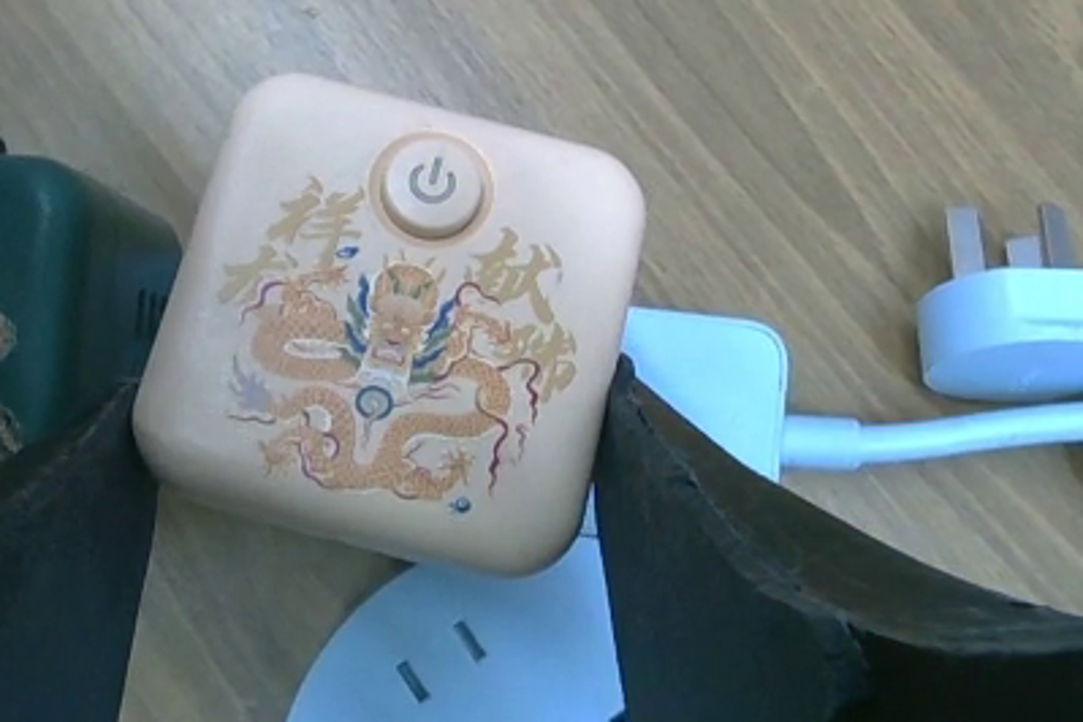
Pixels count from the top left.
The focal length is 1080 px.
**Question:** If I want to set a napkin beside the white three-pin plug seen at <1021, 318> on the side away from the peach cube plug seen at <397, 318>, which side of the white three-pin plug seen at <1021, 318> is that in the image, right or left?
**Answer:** right

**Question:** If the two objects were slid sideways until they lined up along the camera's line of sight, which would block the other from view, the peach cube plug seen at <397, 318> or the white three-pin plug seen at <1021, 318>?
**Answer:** the peach cube plug

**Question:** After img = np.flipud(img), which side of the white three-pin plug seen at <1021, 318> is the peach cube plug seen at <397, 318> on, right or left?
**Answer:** left

